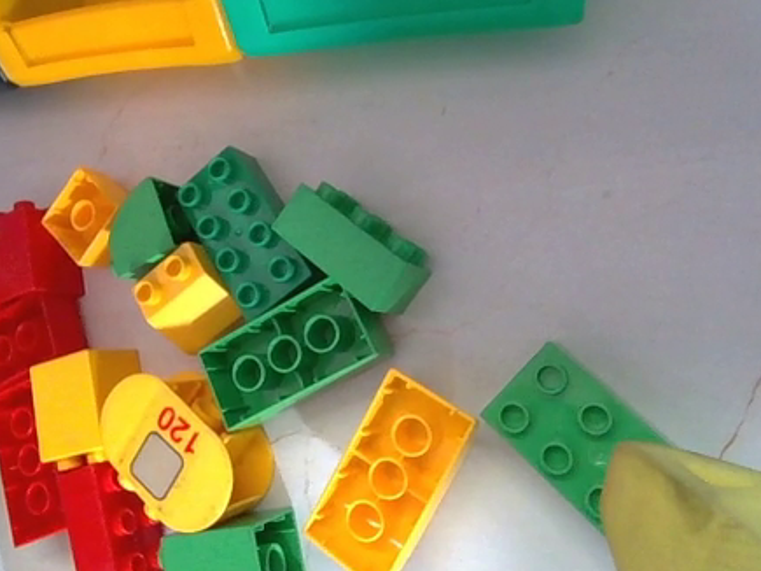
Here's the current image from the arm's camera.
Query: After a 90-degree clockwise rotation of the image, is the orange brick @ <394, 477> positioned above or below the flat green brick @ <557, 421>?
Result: Above.
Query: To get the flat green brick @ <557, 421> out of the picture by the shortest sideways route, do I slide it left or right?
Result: Right.
